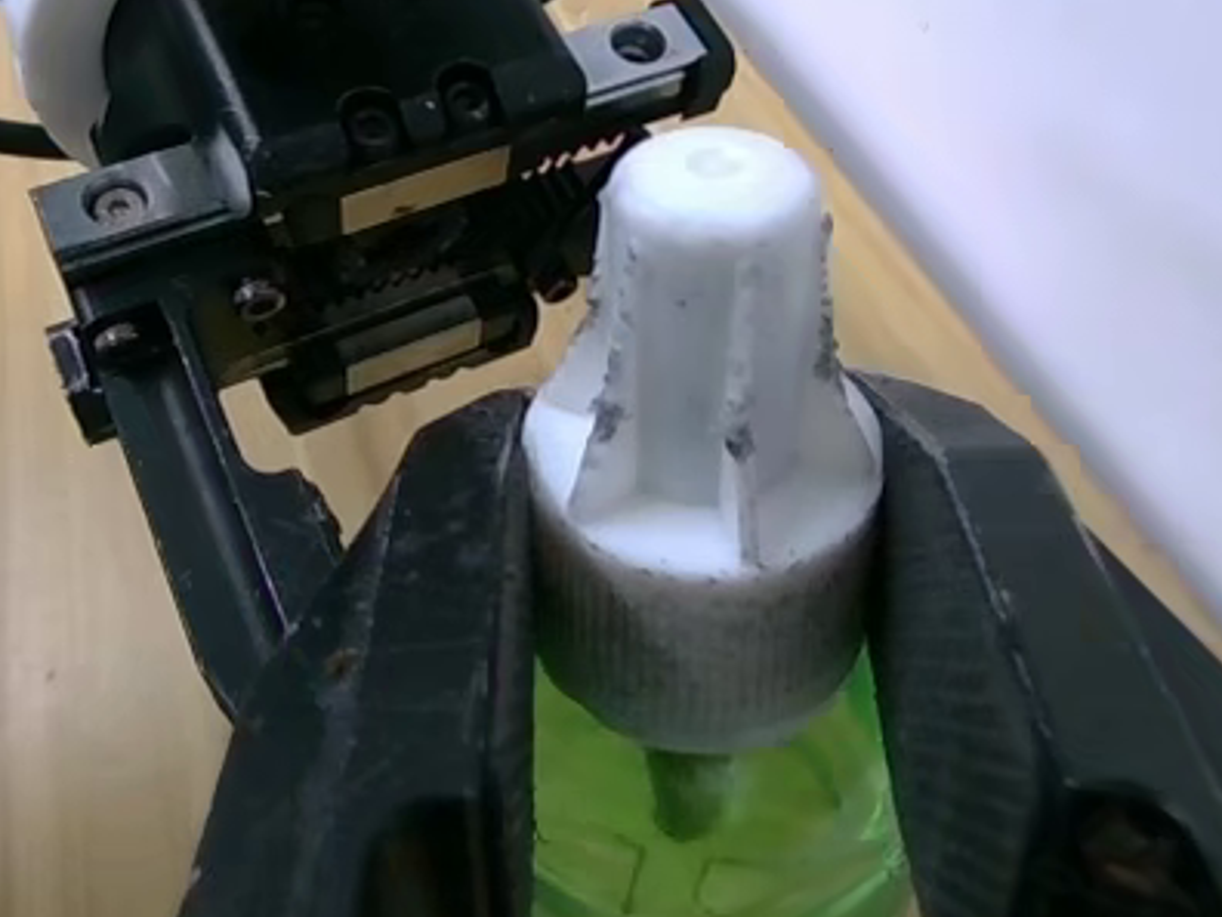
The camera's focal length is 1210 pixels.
Prompt: With the camera at the origin and axes x right, y up, z backward, what are the coordinates of the green liquid bottle in centimetres?
Response: 1.1, -4.9, -9.7

